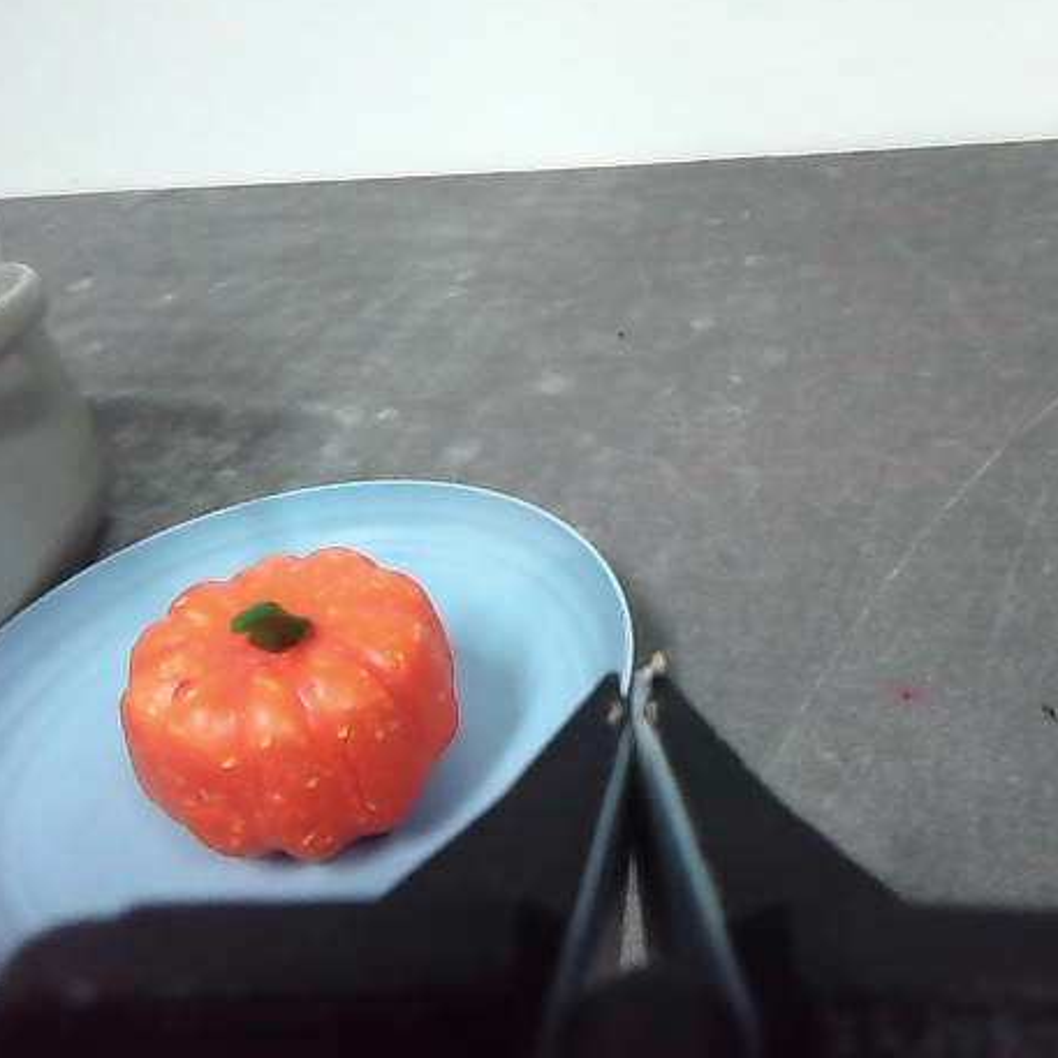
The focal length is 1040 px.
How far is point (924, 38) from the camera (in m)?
0.674
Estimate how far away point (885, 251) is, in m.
0.560
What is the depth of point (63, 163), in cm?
84.6
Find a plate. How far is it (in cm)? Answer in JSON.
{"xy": [17, 792], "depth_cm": 29.1}
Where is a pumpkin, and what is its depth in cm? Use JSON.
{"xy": [292, 702], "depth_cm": 24.0}
